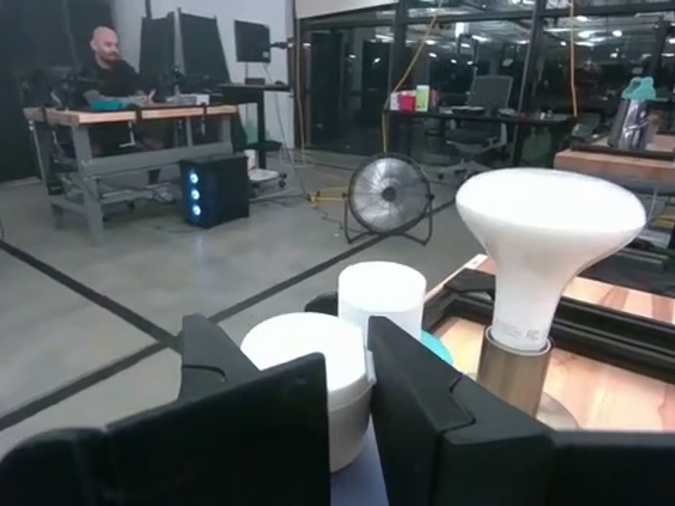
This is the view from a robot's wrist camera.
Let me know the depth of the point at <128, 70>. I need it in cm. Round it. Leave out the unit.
317

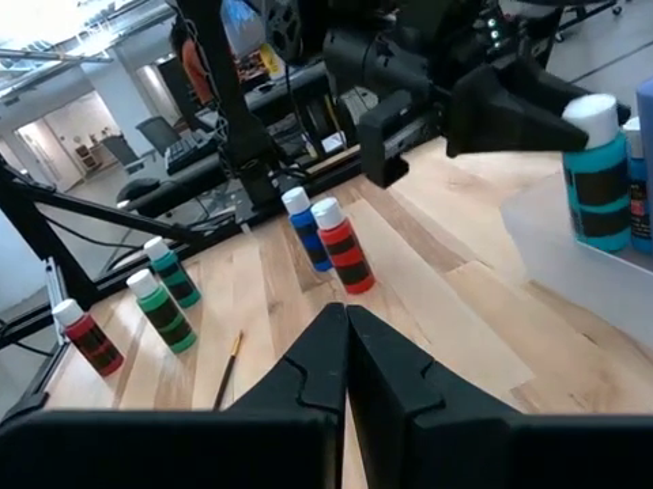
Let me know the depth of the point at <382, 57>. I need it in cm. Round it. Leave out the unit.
31

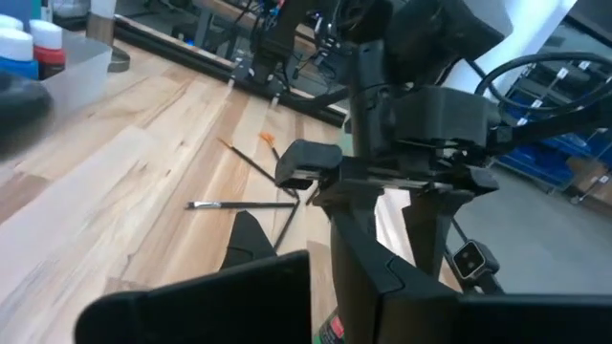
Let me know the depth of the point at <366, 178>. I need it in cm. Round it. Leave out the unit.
22

